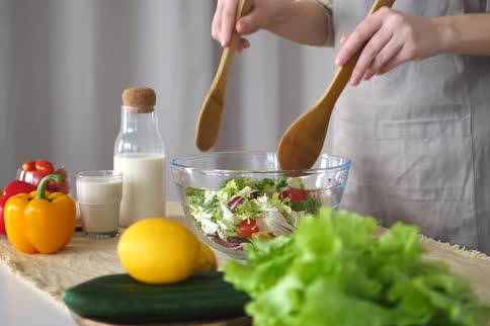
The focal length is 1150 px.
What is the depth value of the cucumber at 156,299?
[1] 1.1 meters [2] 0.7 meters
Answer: 1
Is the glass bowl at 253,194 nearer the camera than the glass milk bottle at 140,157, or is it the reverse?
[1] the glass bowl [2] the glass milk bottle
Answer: 1
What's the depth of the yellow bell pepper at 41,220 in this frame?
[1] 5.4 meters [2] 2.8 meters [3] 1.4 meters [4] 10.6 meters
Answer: 3
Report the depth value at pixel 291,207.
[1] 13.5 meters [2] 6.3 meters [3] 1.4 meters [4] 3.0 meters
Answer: 3
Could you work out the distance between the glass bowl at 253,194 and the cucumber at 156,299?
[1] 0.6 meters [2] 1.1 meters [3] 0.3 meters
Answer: 3
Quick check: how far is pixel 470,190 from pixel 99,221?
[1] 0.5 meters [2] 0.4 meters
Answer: 1
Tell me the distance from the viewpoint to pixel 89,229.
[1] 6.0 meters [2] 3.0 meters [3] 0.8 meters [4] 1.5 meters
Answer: 4
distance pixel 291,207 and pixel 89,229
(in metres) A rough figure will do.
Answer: 0.3 meters.
